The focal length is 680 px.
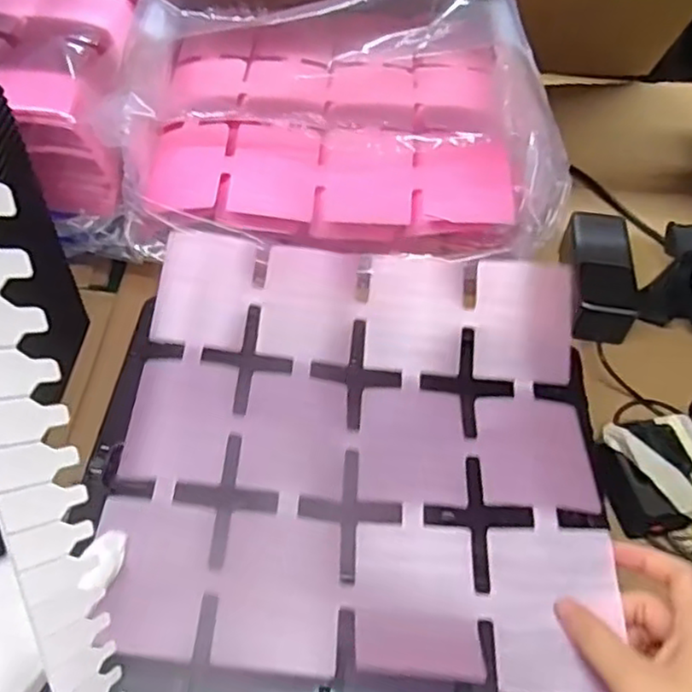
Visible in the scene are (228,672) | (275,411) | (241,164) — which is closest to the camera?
(228,672)

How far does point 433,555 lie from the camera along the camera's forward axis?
44.3cm

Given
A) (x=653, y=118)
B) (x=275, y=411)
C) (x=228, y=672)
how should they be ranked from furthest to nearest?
(x=653, y=118)
(x=275, y=411)
(x=228, y=672)

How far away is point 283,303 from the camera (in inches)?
20.56

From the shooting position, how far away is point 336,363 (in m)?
0.516

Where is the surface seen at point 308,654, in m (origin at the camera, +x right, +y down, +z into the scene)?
(-0.023, 0.179, 0.406)

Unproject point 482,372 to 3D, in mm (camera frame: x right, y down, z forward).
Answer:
(102, 19, 524)

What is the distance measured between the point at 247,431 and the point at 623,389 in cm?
33.0

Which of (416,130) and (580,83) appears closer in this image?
(416,130)

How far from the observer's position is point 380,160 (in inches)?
22.71

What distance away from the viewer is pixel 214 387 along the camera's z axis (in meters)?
0.489

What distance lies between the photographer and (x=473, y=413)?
503mm

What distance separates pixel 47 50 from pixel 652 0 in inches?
27.77

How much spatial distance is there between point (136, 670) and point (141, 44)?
493mm

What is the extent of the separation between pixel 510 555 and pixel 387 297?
0.204 metres

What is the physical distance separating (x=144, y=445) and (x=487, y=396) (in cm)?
25.0

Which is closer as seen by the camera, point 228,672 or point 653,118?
point 228,672

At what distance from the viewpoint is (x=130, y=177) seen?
1.785ft

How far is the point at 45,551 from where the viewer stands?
248 mm

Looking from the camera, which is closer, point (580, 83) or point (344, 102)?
point (344, 102)

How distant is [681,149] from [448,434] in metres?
0.534

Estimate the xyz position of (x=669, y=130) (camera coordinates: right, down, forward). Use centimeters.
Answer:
(38.8, -26.1, 83.3)

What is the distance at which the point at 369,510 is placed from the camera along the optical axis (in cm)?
45.6
